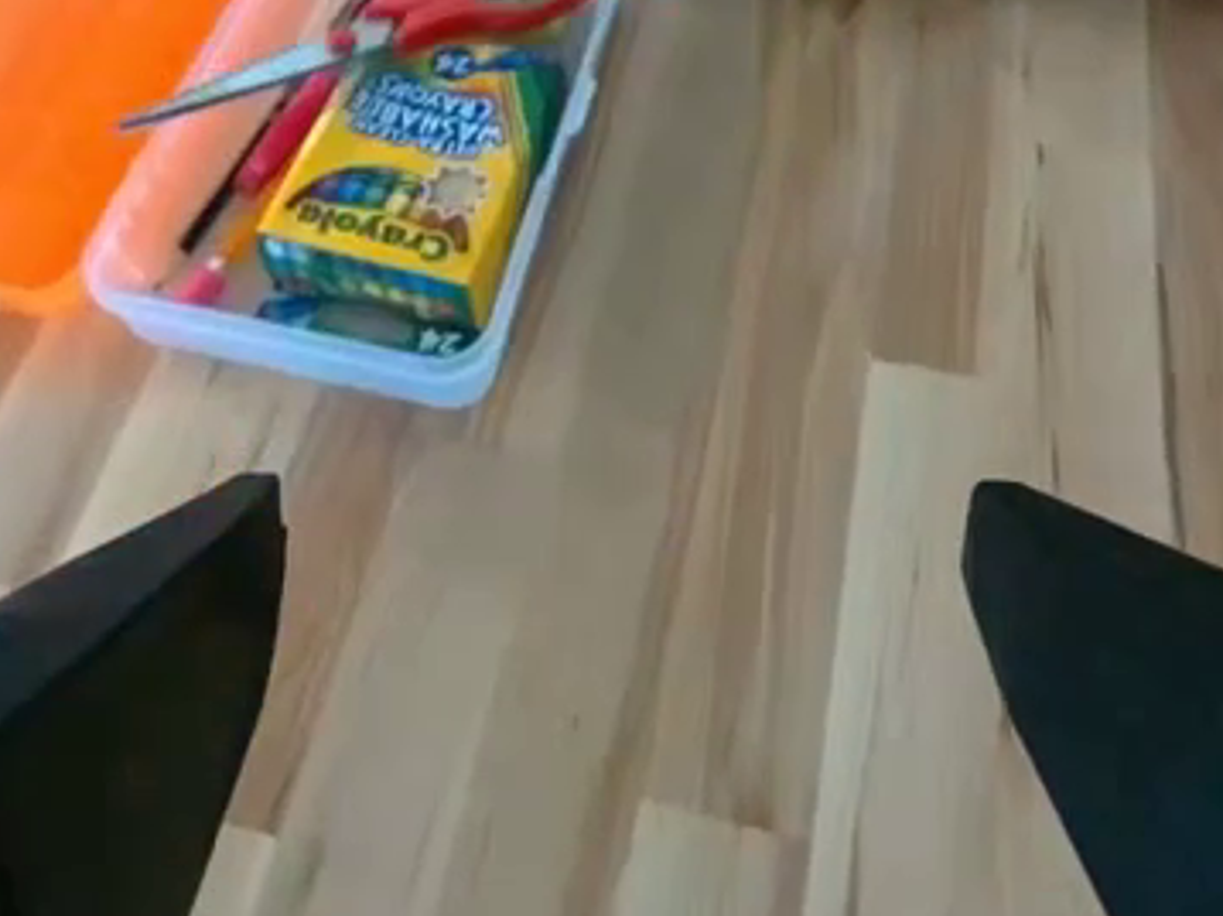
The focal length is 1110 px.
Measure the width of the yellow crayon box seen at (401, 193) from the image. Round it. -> approximately 3 inches
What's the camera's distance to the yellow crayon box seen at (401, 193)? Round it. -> approximately 14 inches
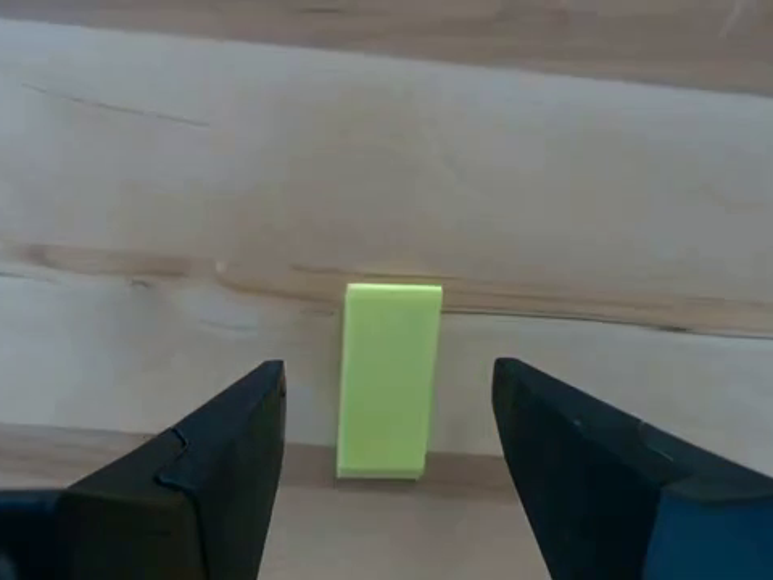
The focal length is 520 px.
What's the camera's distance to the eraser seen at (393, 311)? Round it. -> approximately 4 inches
